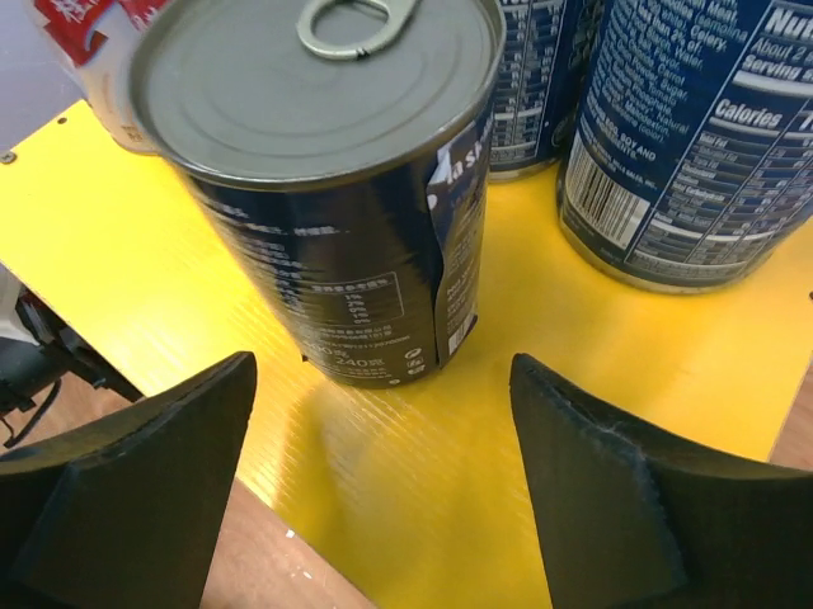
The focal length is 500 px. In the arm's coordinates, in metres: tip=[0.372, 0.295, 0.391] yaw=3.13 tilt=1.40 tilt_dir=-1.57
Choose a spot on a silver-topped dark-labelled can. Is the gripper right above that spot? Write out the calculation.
Silver-topped dark-labelled can: at (332, 146)
Going straight down, the gripper lands at: (381, 365)
Error right in the image ≈ 0.000 m
Error up in the image ≈ 0.008 m
Image right, in the arm's axes = (cos(yaw), sin(yaw)) = (cos(3.13), sin(3.13)) = (-1.000, 0.012)
Image up, in the arm's axes = (-sin(yaw), cos(yaw)) = (-0.012, -1.000)
Move = error right × image right + error up × image up = 0.000 × (-1.000, 0.012) + 0.008 × (-0.012, -1.000) = (0.000, -0.008) m
Goal = tip + move = (0.372, 0.295) + (0.000, -0.008) = (0.372, 0.287) m
Length of the move = √(0.000² + (-0.008)²) = 0.008 m
Lined up (within 0.02 m)? 0.008 < 0.02, so yes
